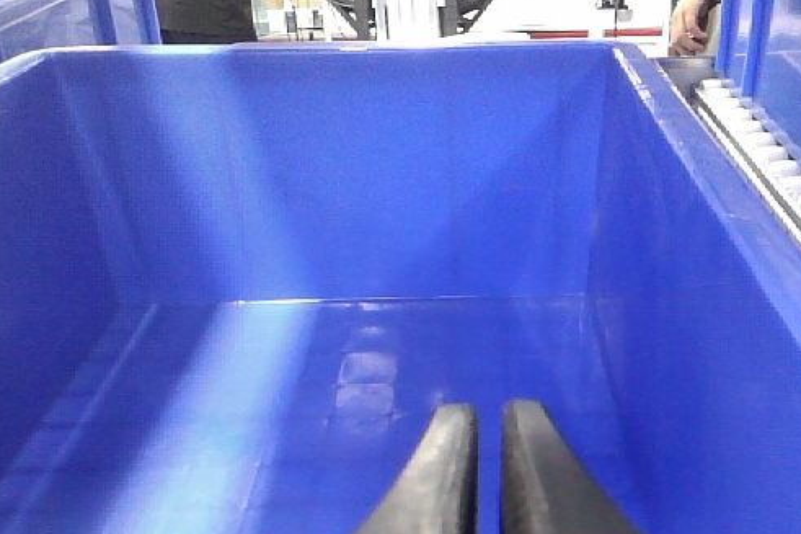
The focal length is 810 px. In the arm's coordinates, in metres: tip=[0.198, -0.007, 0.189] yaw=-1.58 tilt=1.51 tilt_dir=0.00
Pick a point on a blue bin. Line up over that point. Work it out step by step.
Blue bin: at (646, 106)
Spot straight below the gripper: below the picture
Error right in the picture: about 0.077 m
Error up in the picture: about 0.279 m
Picture right, in the arm's axes = (cos(yaw), sin(yaw)) = (cos(-1.58), sin(-1.58)) = (-0.009, -1.000)
Picture up, in the arm's axes = (-sin(yaw), cos(yaw)) = (1.000, -0.009)
Move = error right * picture right + error up * picture up = 0.077 * (-0.009, -1.000) + 0.279 * (1.000, -0.009) = (0.278, -0.080) m
Target = tip + move = (0.198, -0.007) + (0.278, -0.080) = (0.476, -0.087) m
Length of the move = sqrt(0.278^2 + (-0.080)^2) = 0.289 m
Already lined up (within 0.02 m)? 0.289 >= 0.02, so no
